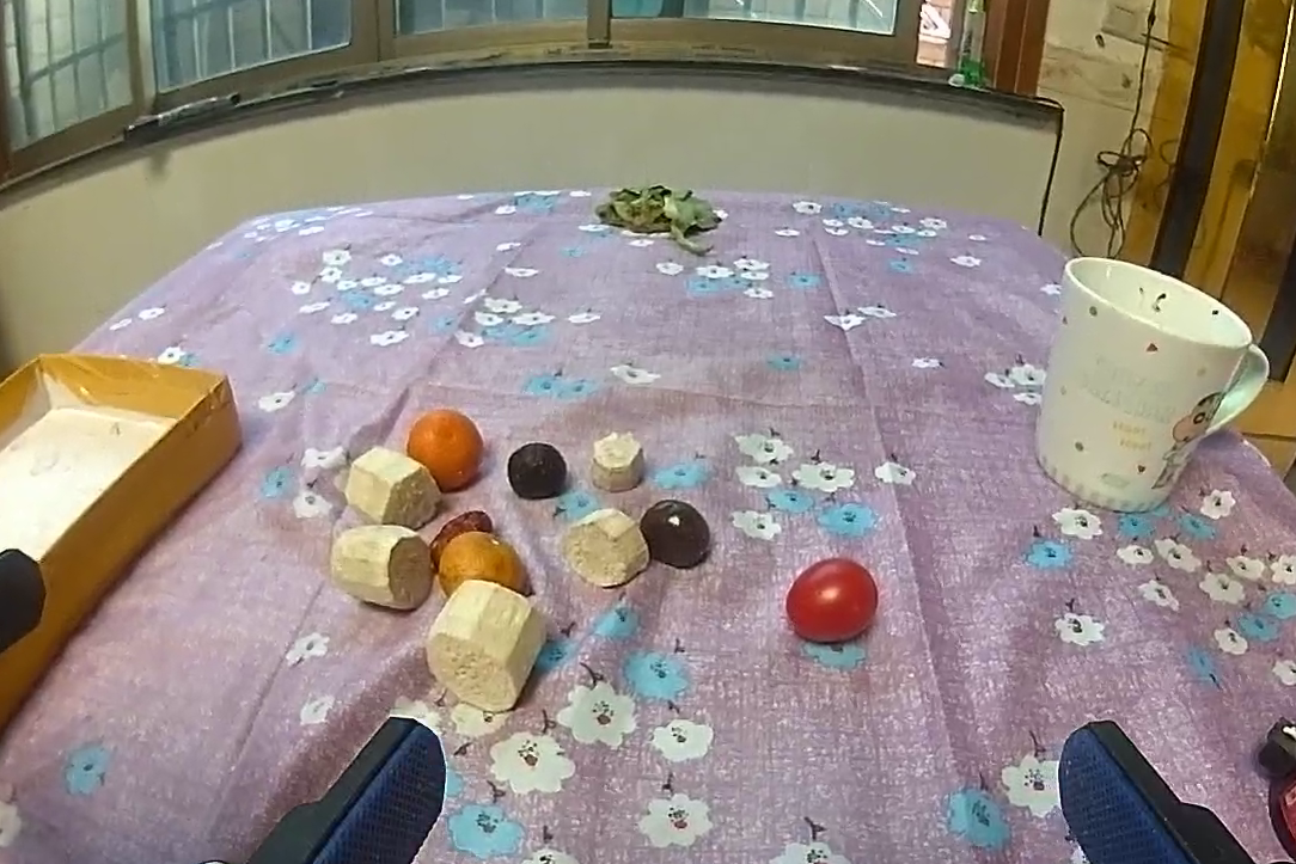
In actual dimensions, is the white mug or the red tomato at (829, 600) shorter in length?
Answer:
the red tomato
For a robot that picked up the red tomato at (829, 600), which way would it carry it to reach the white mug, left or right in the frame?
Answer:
right
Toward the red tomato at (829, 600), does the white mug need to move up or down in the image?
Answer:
down
